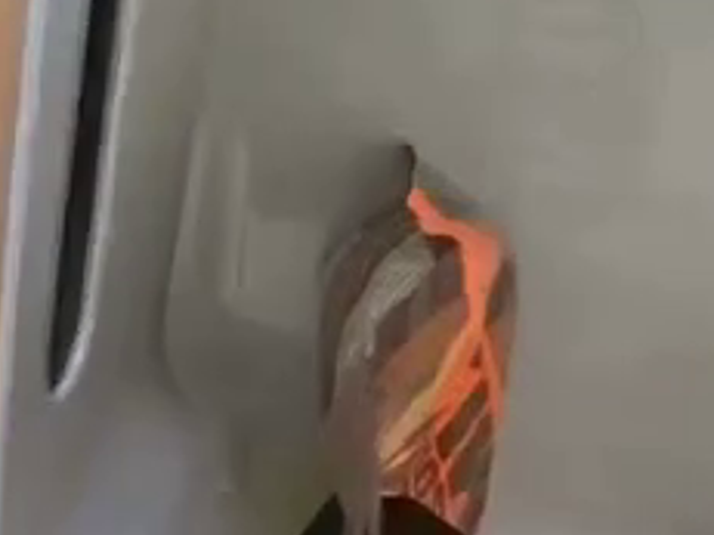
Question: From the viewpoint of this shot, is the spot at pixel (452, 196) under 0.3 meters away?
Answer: Yep.

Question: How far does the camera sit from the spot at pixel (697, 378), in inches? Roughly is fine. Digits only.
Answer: 7

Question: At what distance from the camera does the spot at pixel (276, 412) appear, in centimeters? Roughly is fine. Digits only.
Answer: 18

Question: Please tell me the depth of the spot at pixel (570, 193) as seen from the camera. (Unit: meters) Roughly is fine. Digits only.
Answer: 0.18

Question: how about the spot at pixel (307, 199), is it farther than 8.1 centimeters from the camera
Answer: Yep.

